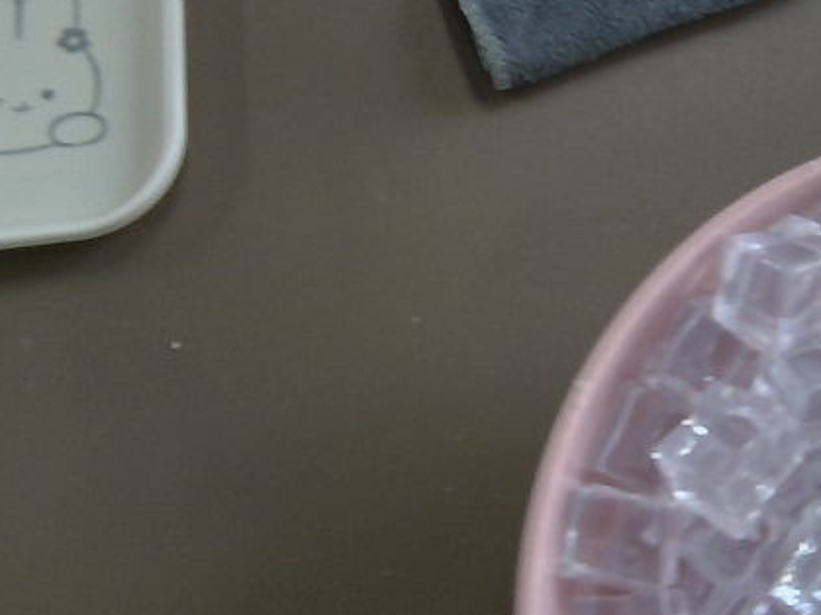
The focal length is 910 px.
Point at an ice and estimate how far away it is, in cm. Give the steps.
Pixel: (784, 290)
Edges: (769, 349), (800, 218)
Span in the image = √((800 - 769)² + (349 - 218)²) = 135 px
Physical span ≈ 3.0 cm
Distance = focal length · physical span / span in the image = 910 · 3.0 / 135 = 20.2 cm
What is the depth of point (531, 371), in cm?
28.3
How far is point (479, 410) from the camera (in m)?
0.281
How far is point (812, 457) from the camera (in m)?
0.222
